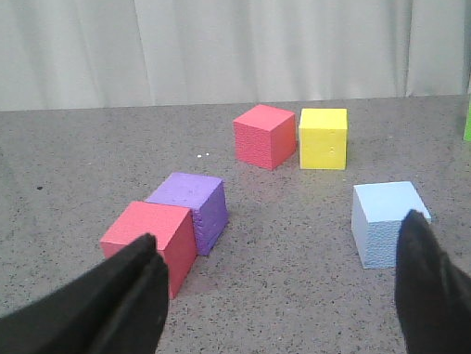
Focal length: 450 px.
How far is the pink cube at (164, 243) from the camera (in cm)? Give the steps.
True span ≈ 8.3 cm
Opposite edges: (119, 215), (193, 262)
Span in pixels = √((193 − 119)² + (262 − 215)²) = 88 px
Distance from the camera = focal length × true span / span in pixels = 450 × 8.3 / 88 = 42.4 cm
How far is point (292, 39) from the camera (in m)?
0.75
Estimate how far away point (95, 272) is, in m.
0.09
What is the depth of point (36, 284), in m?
0.44
